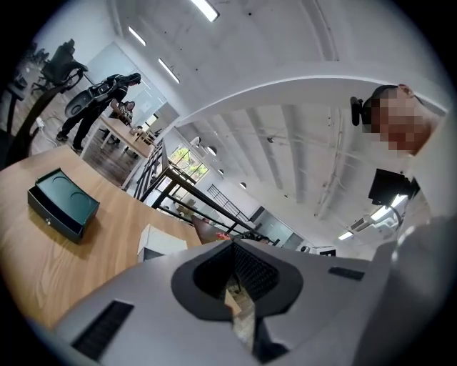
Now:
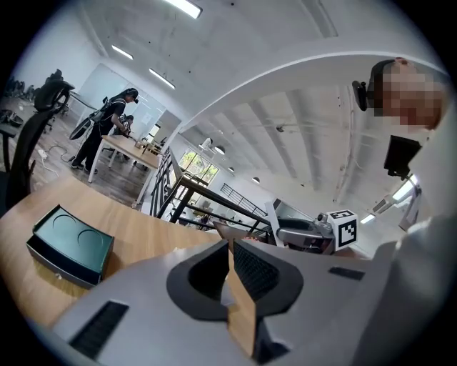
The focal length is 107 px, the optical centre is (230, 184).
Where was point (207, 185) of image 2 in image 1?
[195, 183]
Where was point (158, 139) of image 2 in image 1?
[153, 129]
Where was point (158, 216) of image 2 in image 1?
[141, 200]
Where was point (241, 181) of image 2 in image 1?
[229, 185]
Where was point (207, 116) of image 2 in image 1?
[205, 115]
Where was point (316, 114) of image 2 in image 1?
[307, 130]
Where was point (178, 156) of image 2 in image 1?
[169, 150]
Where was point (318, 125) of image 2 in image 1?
[307, 141]
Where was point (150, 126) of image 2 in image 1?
[148, 115]
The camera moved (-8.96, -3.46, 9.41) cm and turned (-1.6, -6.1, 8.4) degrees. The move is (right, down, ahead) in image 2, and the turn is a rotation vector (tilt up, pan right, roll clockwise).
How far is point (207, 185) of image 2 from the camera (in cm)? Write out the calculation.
In image 1: (195, 183)
Lens distortion: small
Without the rotation = (195, 183) rotated by (1.6, 6.1, -8.4) degrees = (207, 184)
Shift in y = 184 - 185 = -1 px, too small to triangulate
Depth by eye ~ 690.7 cm
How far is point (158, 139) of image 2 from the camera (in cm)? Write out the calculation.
In image 1: (153, 129)
Lens distortion: too large to triangulate
Depth by eye ~ 415.6 cm
